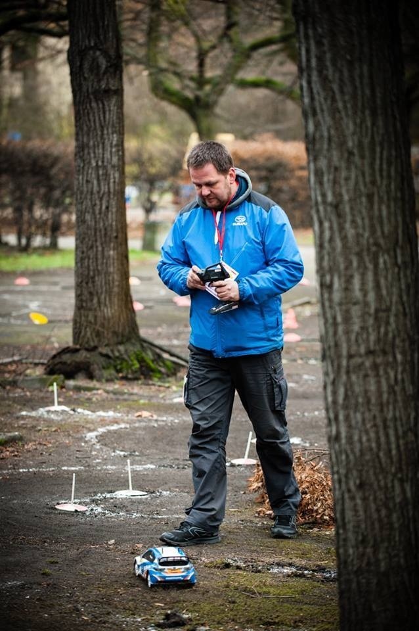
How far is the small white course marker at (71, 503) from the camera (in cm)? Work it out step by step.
Edges: (73, 472), (73, 512)
Actual size across the line of sight ~ 24.2 cm
Size in pixels = 512 - 472 = 40 px
Focal length ~ 1910 px
Depth = focal length * actual size / size in pixels = 1910 * 24.2 / 40 = 1155.5 cm
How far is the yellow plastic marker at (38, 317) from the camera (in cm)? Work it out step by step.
Edges: (29, 317), (48, 320)
Actual size across the line of sight ~ 21.4 cm
Size in pixels = sqrt((48 - 29)**2 + (320 - 317)**2) = 19 px
Depth = focal length * actual size / size in pixels = 1910 * 21.4 / 19 = 2151.3 cm
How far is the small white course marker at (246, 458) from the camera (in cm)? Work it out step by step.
Edges: (250, 431), (250, 465)
Actual size across the line of sight ~ 26.3 cm
Size in pixels = 465 - 431 = 34 px
Depth = focal length * actual size / size in pixels = 1910 * 26.3 / 34 = 1477.4 cm
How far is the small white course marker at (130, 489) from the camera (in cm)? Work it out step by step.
Edges: (128, 459), (128, 497)
Actual size across the line of sight ~ 24.9 cm
Size in pixels = 497 - 459 = 38 px
Depth = focal length * actual size / size in pixels = 1910 * 24.9 / 38 = 1251.6 cm
